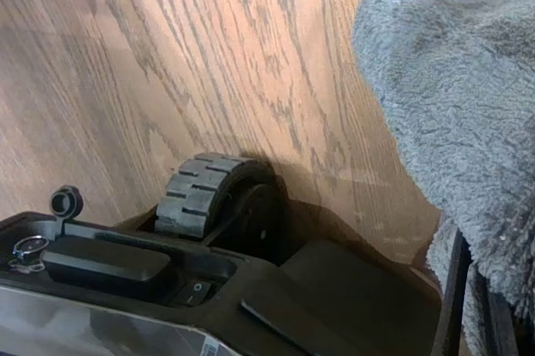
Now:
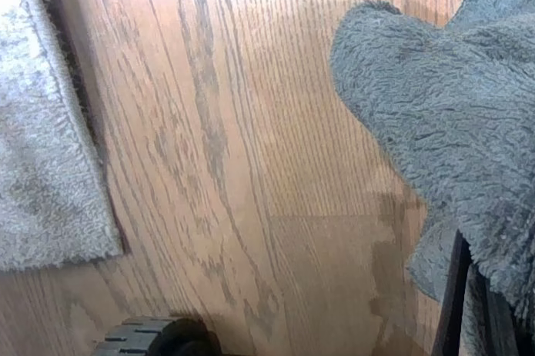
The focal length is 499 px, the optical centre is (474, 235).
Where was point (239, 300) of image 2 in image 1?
[307, 147]
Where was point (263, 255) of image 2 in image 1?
[332, 104]
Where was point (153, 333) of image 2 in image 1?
[223, 172]
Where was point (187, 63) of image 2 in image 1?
out of view
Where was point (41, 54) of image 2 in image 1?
out of view
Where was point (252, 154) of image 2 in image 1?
out of view
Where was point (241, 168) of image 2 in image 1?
[313, 3]
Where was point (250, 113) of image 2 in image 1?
out of view
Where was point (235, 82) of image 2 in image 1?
out of view
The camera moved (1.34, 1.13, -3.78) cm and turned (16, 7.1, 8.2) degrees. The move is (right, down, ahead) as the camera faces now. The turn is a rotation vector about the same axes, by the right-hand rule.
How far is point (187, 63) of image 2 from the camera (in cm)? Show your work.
Same point in image 1: out of view, so can't triangulate
Depth ≈ 44.7 cm
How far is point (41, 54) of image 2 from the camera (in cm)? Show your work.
Same point in image 1: out of view, so can't triangulate
Depth ≈ 43.6 cm
